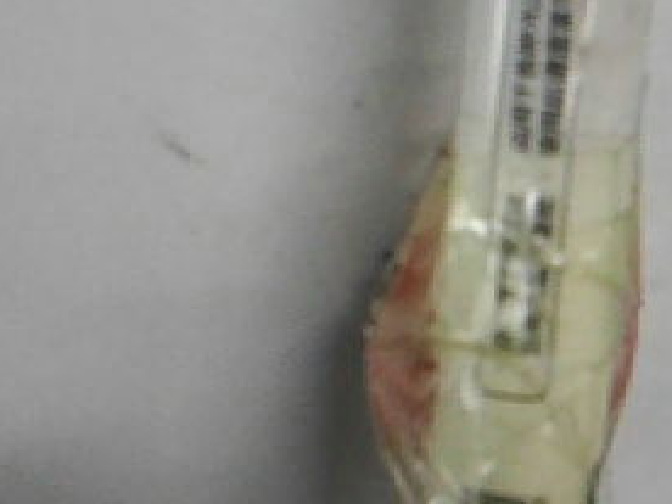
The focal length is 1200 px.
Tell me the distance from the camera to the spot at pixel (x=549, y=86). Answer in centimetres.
Roughly 8.7 centimeters.
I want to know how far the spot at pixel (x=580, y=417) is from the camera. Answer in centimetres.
Roughly 9.2 centimeters.
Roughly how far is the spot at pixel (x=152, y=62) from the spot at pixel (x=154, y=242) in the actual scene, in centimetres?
Roughly 1.8 centimeters.
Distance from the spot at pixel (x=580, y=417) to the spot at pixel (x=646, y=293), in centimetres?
Roughly 4.8 centimeters.
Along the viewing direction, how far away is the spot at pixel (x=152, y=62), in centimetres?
Roughly 11.9 centimeters.
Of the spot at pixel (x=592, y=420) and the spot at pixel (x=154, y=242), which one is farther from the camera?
The spot at pixel (x=154, y=242).
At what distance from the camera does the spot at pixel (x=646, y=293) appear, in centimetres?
Roughly 13.6 centimeters.
